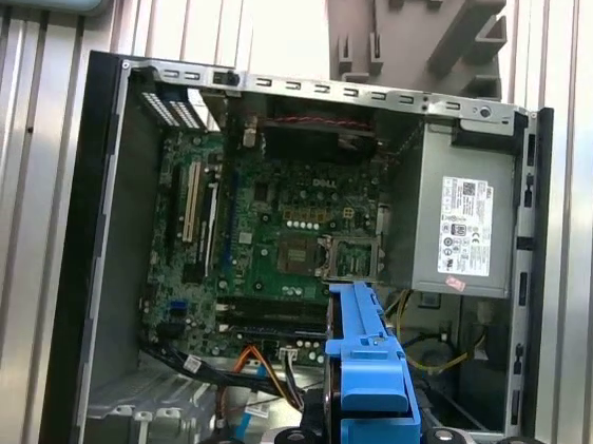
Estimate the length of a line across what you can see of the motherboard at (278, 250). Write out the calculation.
Actual size ≈ 24.8 cm
Edges: (153, 233), (380, 264)
Size in the image = √((380 − 153)² + (264 − 233)²) = 229 px
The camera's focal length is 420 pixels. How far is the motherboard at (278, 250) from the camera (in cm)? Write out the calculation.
Depth = focal length × actual size ÷ size in the image = 420 × 24.8 ÷ 229 = 45.5 cm
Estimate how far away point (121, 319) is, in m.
0.380
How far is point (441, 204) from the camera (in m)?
0.337
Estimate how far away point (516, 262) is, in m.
0.330
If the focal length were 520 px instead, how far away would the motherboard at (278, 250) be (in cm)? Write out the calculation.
Depth = focal length × actual size ÷ size in the image = 520 × 24.8 ÷ 229 = 56.3 cm
